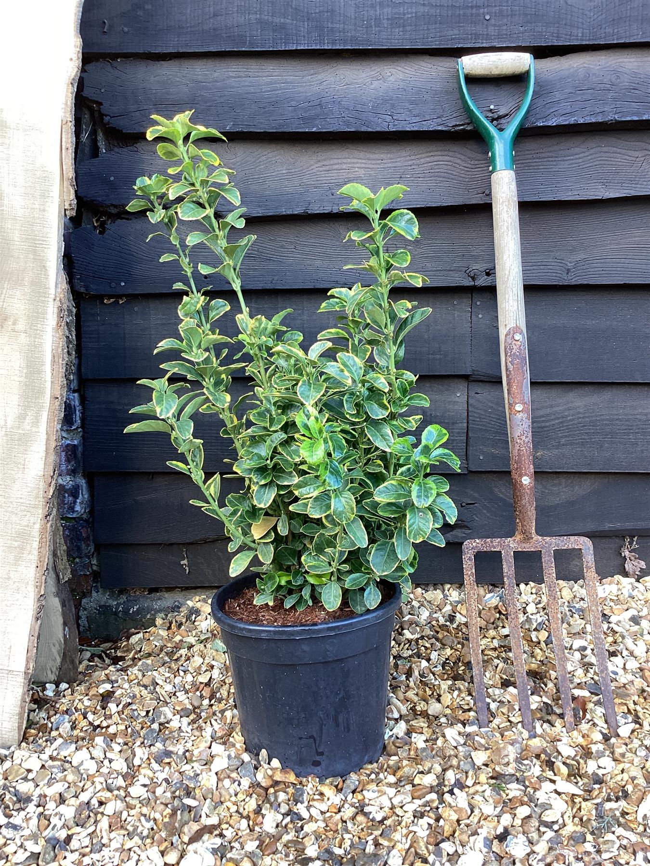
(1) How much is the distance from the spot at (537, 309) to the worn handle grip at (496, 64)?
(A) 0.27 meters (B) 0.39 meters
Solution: (B)
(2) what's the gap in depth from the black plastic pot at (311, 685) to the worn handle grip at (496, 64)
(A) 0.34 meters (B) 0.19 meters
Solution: (B)
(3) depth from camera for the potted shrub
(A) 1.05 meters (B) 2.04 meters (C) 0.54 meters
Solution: (A)
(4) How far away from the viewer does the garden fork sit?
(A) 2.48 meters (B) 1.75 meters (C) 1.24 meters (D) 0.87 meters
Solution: (C)
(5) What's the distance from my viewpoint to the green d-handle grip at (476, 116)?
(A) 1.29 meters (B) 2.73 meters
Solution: (A)
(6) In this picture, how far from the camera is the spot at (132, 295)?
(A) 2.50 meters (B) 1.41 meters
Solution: (B)
